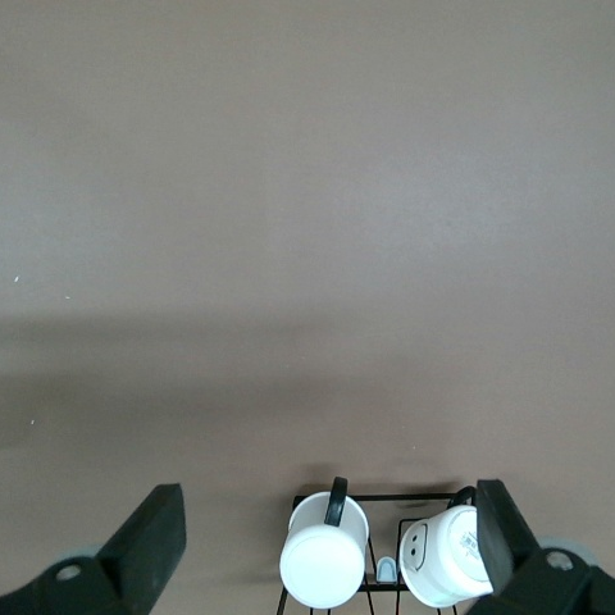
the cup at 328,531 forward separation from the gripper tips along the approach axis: 12.8 in
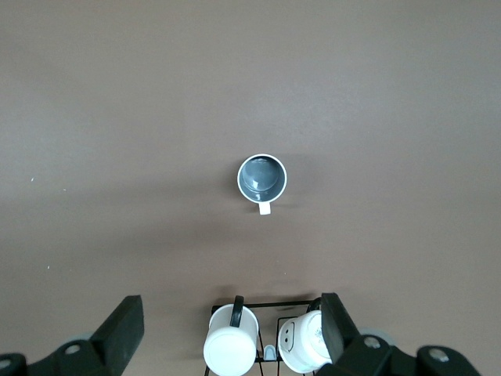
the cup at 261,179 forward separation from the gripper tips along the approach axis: 17.2 in
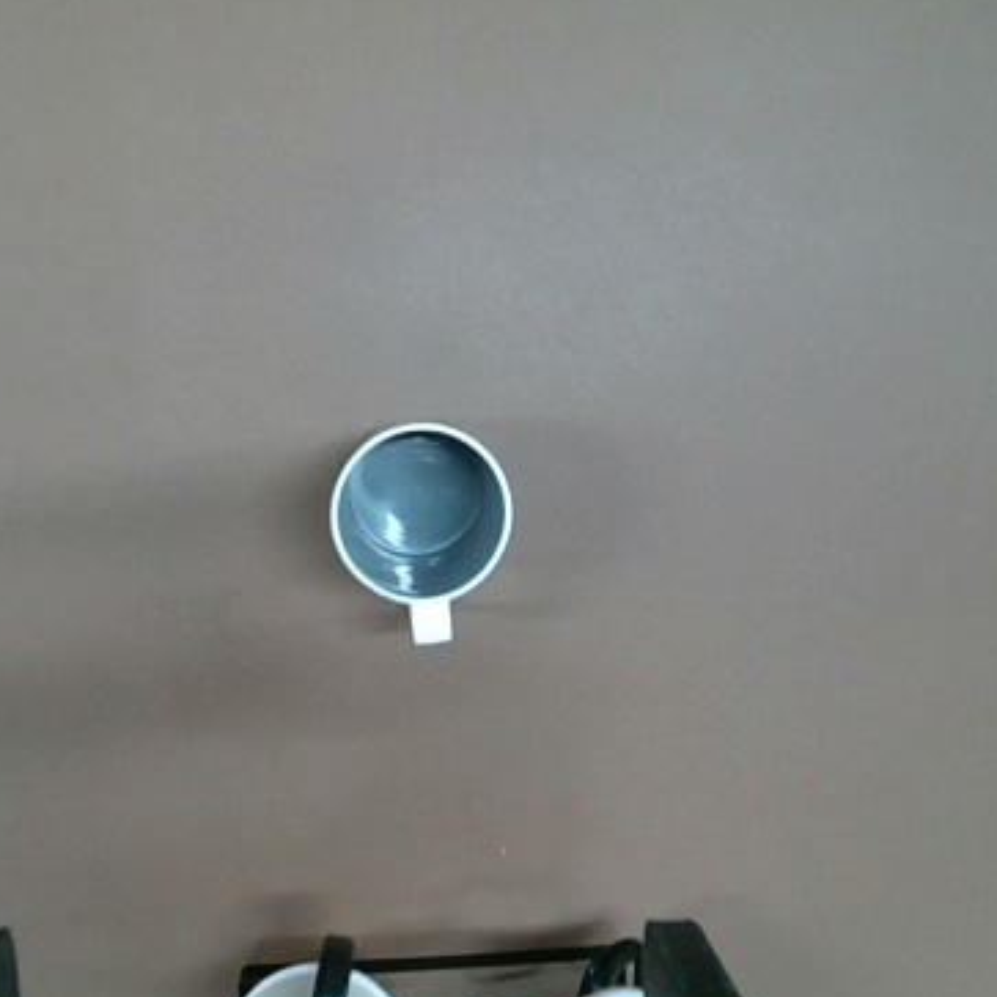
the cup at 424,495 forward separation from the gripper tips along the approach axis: 16.3 in
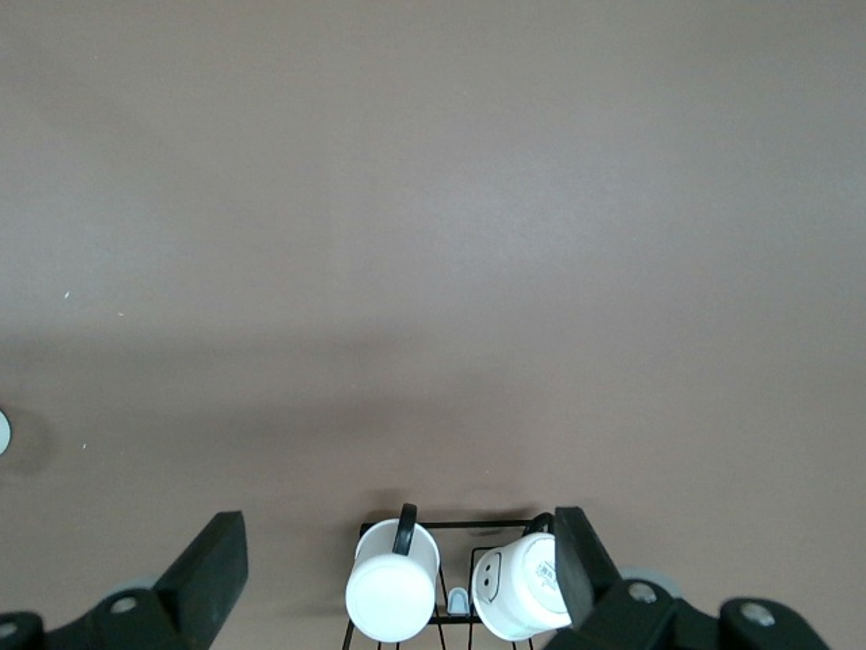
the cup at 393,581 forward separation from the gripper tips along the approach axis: 12.5 in
